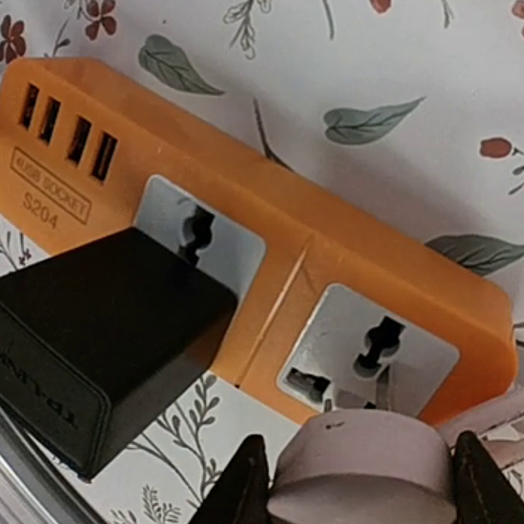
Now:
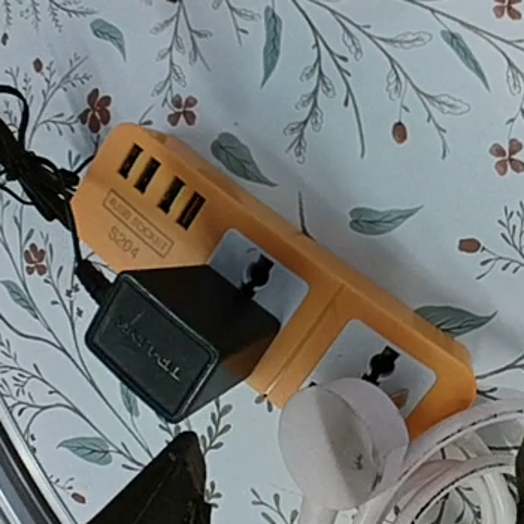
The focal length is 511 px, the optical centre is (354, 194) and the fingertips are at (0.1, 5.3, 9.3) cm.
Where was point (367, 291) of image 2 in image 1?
[351, 241]
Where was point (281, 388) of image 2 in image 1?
[254, 381]
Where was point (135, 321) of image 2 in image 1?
[9, 350]
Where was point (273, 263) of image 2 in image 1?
[214, 215]
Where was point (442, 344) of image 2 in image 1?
[465, 303]
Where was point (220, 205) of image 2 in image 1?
[135, 145]
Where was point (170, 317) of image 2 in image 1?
[44, 344]
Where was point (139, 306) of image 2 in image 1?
[9, 331]
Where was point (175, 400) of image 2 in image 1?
[80, 453]
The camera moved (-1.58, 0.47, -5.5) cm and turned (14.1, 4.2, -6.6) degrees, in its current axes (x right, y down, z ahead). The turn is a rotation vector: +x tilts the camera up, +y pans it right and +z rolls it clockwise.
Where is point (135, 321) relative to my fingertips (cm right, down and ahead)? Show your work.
Same point in image 1: (9, 350)
Lens distortion: too large to triangulate
Depth by eye: about 11.6 cm
Right of the camera: about -5.4 cm
Down from the camera: about 3.2 cm
Offset = (right, down, depth) - fingertips = (-5.4, 3.2, 11.6) - (0.1, 5.3, 9.3) = (-5.5, -2.1, 2.3) cm
Between the fingers? no
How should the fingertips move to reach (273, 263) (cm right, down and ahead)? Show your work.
Same point in image 1: (214, 215)
Lens distortion: small
Corrected for the turn = (214, 215) rotated by (-14.1, -4.2, 6.6) degrees = (157, 327)
Shift in x = 157 - 273 = -116 px
Pixels from centre = 157 - 354 = -197 px
Depth = (focal length * move right - pixels from centre * move ahead) / shift = (511 * (-1.58) - (-197) * (-5.5)) / (-116) = (-807.38 - 1083.5) / (-116) = -1890.88 / (-116) = 16.3 cm
Right of the camera = (x - centre x) * depth / focal length = (273 - 354) * 16.3 / 511 = -2.6 cm
Down from the camera = (y - centre y) * depth / focal length = (263 - 194) * 16.3 / 511 = 2.2 cm
Offset = (right, down, depth) - fingertips = (-2.6, 2.2, 16.3) - (0.1, 5.3, 9.3) = (-2.7, -3.1, 7.0) cm
Between the fingers? no
